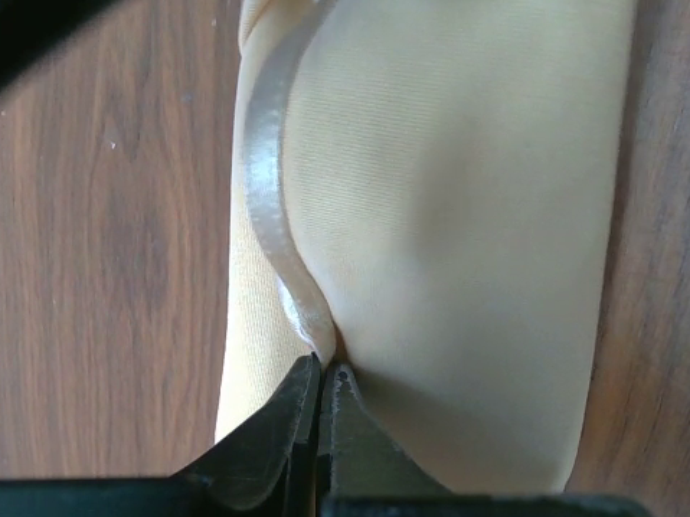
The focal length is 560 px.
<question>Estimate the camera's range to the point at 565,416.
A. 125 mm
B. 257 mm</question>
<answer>A</answer>
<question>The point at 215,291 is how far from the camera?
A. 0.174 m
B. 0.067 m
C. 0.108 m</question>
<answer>A</answer>
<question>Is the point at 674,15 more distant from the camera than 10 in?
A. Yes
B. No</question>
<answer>B</answer>
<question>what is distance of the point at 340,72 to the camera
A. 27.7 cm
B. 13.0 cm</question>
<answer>B</answer>
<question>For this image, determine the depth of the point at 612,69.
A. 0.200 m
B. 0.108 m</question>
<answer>B</answer>
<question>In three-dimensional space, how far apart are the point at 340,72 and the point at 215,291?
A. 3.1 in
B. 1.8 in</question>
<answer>A</answer>
